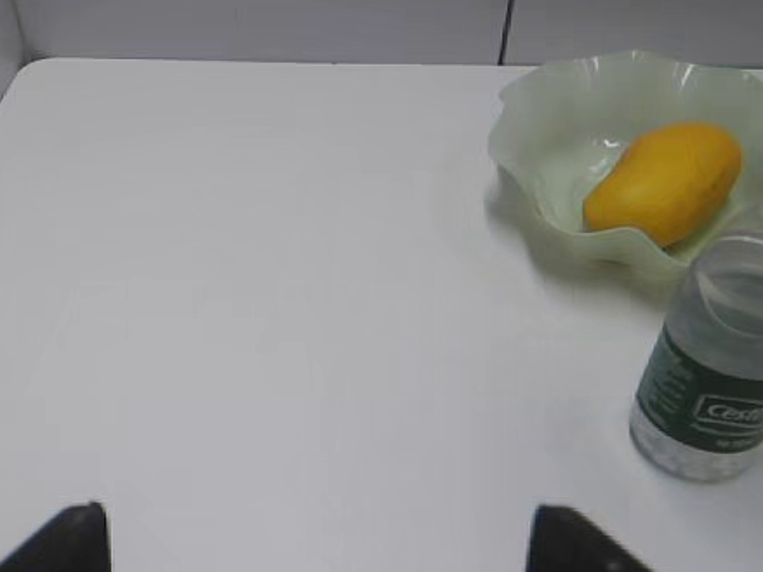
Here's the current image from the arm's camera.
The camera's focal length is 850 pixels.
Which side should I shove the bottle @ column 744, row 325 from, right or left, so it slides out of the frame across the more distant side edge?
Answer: right
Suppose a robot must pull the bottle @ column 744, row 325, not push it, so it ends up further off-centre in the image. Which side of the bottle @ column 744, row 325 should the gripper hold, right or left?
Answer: right
